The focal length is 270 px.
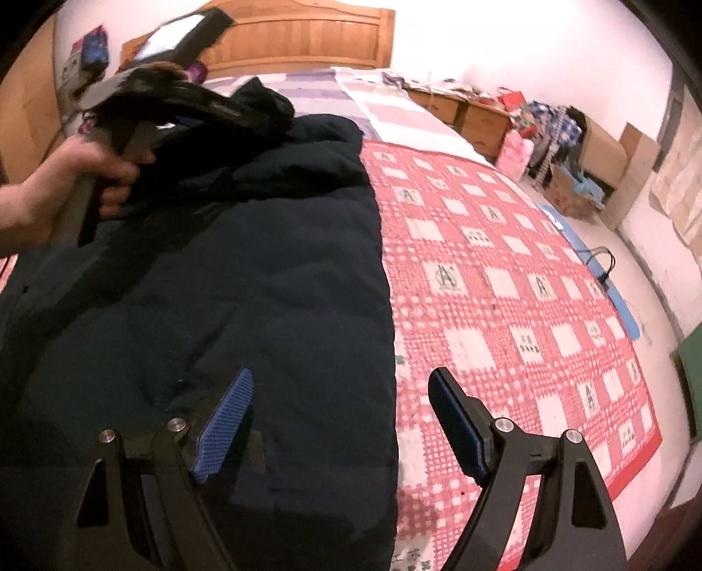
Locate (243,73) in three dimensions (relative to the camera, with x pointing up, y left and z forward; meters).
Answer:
(1.554, 0.716, 1.305)

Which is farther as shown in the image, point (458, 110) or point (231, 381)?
point (458, 110)

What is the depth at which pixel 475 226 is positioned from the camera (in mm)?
344

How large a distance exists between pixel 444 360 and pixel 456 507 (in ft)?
0.40

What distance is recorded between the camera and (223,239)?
0.743 ft

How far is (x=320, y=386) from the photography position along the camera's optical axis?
0.15m

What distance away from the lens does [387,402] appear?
0.15 metres

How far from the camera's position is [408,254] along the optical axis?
0.28m

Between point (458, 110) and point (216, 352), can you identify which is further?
point (458, 110)

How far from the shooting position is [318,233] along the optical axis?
23.7 centimetres

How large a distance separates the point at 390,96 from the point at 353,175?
1.09 meters

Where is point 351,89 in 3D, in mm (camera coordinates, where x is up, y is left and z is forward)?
(996, -26, 1025)

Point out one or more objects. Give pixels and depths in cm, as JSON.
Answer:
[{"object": "bed", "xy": [504, 263], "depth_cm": 30.2}]

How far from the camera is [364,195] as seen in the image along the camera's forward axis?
28.8cm

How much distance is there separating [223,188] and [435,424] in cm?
30.9

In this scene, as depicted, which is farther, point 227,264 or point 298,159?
point 298,159

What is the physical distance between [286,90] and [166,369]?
1245 millimetres

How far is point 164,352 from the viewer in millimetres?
153
